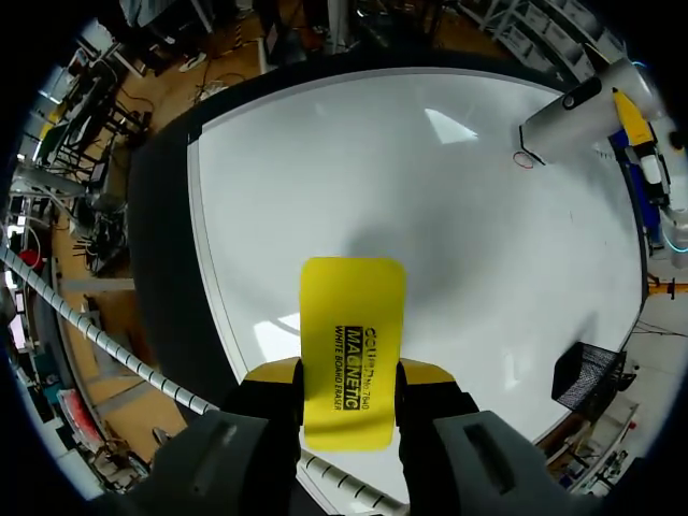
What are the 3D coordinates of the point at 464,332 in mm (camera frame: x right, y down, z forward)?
(109, 66, 188)

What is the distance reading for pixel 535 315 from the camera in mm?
188

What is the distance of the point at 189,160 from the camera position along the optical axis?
196 mm

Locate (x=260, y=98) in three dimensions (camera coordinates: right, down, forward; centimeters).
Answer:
(-10.5, -19.4, 20.0)

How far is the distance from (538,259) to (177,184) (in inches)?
16.59

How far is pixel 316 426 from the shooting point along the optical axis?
0.290 ft

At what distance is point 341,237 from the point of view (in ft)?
0.629

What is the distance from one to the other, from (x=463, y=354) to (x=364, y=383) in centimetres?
14.3

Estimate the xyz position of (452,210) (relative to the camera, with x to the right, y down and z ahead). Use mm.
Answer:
(96, -50, 193)

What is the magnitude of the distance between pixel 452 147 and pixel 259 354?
0.279 metres

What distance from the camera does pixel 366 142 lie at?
19.6cm

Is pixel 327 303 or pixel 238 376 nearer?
pixel 327 303

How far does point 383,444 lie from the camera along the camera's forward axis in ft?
0.289

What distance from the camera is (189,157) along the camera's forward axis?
0.197m

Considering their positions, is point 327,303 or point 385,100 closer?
point 327,303

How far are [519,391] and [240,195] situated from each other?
1.263 ft

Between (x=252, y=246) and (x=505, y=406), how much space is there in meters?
0.336

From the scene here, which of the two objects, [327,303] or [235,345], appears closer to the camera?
[327,303]

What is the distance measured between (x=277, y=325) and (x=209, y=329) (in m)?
0.078

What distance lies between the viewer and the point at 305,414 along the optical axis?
8.9cm

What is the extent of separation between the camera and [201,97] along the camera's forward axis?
0.664ft
